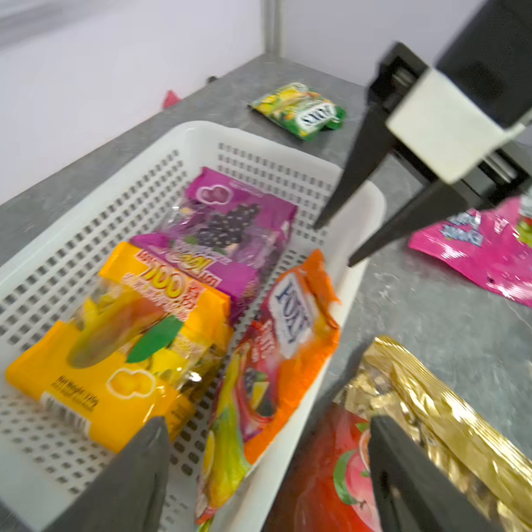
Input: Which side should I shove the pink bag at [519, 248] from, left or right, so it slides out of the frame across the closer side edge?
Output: left
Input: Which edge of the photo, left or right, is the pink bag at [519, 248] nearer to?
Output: right
